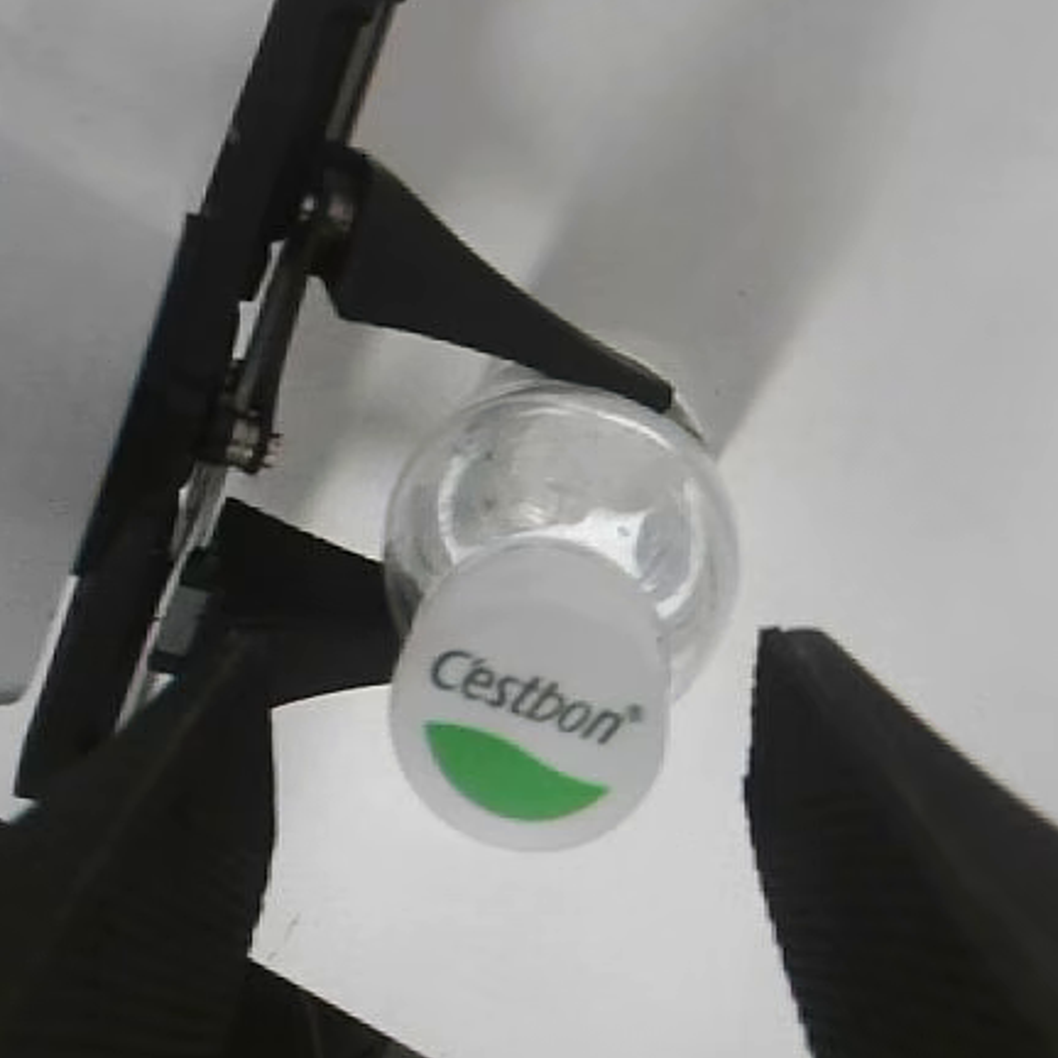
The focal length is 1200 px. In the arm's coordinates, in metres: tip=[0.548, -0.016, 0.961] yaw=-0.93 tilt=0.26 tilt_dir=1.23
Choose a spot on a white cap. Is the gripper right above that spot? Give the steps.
White cap: pixel (527, 701)
Spot straight below the gripper: (533, 656)
Gap right in the image ~ -0.001 m
Gap up in the image ~ -0.004 m
Image right, in the arm's axes = (cos(yaw), sin(yaw)) = (cos(-0.93), sin(-0.93)) = (0.598, -0.802)
Image up, in the arm's axes = (-sin(yaw), cos(yaw)) = (0.802, 0.598)
Move = gap right * image right + gap up * image up = -0.001 * (0.598, -0.802) + (-0.004) * (0.802, 0.598) = (-0.004, -0.002) m
New position = tip + move = (0.548, -0.016) + (-0.004, -0.002) = (0.544, -0.018) m
Length of the move = sqrt((-0.004)**2 + (-0.002)**2) = 0.004 m
Lined up (within 0.02 m)? 0.004 < 0.02, so yes
